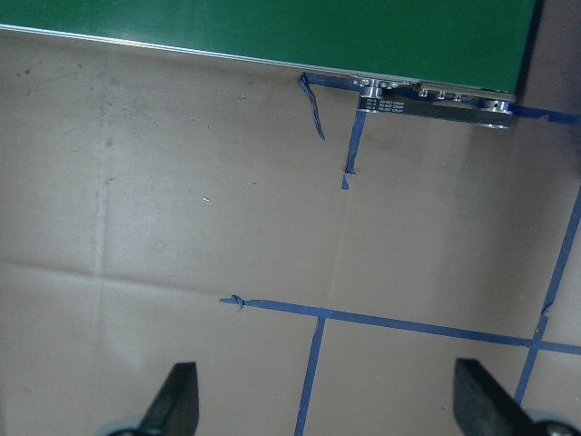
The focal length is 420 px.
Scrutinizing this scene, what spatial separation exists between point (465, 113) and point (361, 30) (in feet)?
0.353

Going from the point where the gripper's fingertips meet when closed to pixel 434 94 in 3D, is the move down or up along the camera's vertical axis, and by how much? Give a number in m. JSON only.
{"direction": "up", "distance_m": 0.161}

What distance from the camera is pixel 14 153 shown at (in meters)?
0.426

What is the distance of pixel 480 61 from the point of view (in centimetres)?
33.3

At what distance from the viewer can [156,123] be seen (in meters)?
0.418

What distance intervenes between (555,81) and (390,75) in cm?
18.8

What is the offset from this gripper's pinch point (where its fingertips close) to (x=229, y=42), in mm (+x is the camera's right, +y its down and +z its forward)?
(-62, -196, 172)

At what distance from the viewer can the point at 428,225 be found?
0.436 m

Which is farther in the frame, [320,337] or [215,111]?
[320,337]

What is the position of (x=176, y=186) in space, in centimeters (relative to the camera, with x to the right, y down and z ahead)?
(-11.8, -3.2, 43.2)

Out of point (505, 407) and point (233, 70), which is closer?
point (505, 407)

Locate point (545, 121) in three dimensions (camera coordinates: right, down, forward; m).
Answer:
(0.247, -0.095, 0.412)

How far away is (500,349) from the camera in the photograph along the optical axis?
46.5 cm

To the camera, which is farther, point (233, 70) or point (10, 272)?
point (10, 272)

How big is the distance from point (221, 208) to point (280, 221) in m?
0.061

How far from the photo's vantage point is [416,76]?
1.099 ft

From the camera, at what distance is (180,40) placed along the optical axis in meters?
0.333

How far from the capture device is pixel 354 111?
0.412 meters

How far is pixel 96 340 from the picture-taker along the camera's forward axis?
0.471 meters

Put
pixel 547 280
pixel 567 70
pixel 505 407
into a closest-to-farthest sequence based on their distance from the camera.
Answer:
1. pixel 505 407
2. pixel 567 70
3. pixel 547 280

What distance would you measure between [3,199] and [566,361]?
0.633 metres

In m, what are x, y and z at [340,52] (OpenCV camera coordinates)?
(0.038, -0.131, 0.333)

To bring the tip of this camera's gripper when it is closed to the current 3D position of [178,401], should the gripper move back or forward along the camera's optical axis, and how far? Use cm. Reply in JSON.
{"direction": "back", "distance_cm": 3.7}

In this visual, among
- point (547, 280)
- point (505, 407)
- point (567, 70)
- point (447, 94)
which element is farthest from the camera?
point (547, 280)

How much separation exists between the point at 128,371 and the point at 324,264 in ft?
0.835

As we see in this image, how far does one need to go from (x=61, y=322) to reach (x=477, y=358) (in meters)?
0.462

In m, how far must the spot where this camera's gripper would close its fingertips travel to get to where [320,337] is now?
0.315
